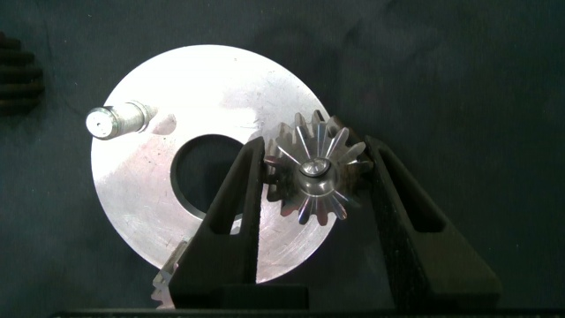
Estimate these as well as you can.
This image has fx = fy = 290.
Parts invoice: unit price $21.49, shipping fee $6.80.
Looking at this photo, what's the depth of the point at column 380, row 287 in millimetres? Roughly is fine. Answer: 178
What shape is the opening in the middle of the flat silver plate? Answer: The opening is round.
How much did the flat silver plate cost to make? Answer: The photo can't tell us what the plate cost to make.
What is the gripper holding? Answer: A metal gear
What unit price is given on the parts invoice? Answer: $21.49
